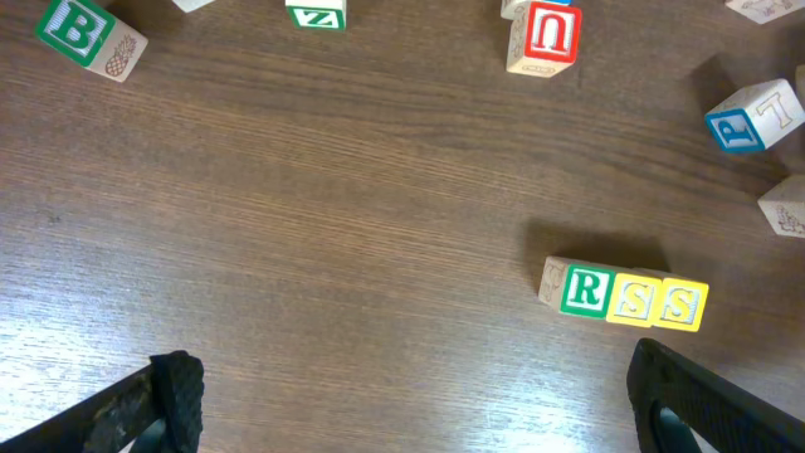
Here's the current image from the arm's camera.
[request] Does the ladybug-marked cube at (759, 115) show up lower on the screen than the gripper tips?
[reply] No
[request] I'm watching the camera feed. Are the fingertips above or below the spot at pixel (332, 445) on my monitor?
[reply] Above
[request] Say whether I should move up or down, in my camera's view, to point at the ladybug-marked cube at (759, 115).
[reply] Up
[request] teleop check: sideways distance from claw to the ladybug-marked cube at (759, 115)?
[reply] Right: 21.1cm
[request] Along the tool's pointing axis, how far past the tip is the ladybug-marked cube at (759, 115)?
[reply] 17.4cm
